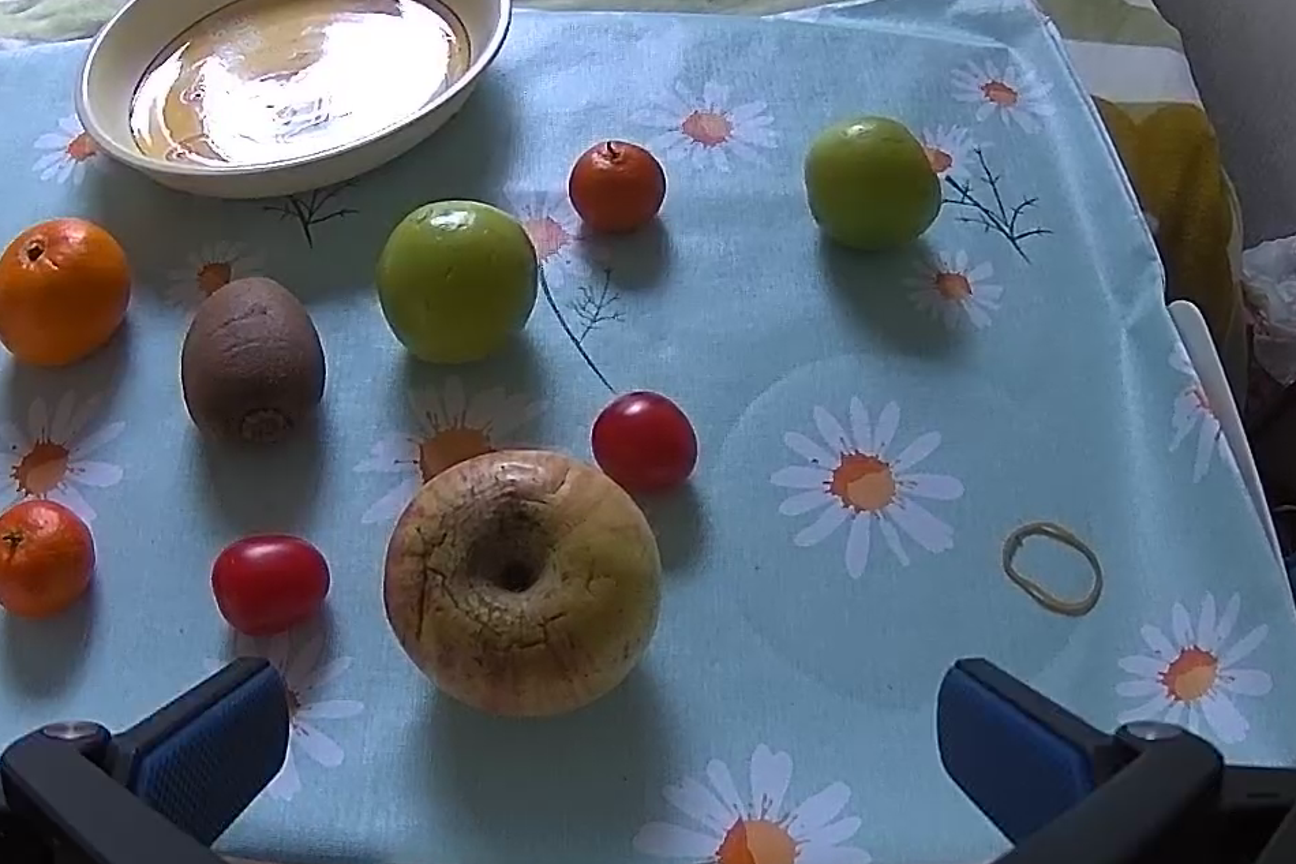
If my eyes are on the big yellowish wrinkled apple at (521, 582) and I'm where the camera is, should I glance right or left to spot the brown kiwi?
Left
From the camera's view, is it untrue that the red cherry tomato at (644, 442) is not to the left of the brown kiwi?
No
